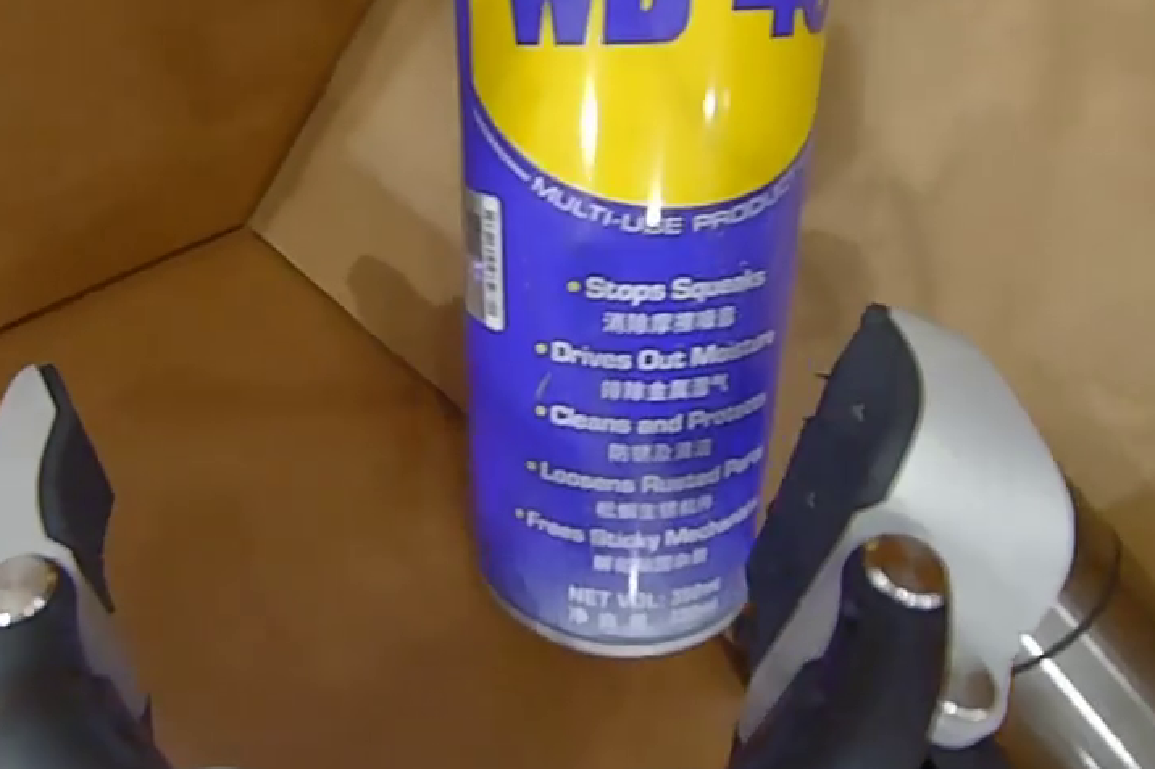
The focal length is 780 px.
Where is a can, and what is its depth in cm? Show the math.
Pixel: (652, 153)
Endpoints: (456, 56), (818, 98)
Size in pixels = sqrt((818 - 456)**2 + (98 - 56)**2) = 364 px
Physical size ~ 5.9 cm
Distance from the camera = focal length * physical size / size in pixels = 780 * 5.9 / 364 = 12.6 cm
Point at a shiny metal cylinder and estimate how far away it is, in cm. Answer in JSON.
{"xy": [1125, 716], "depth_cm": 13.2}
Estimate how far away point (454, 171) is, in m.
0.19
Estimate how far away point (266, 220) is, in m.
0.21
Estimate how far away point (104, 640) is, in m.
0.08
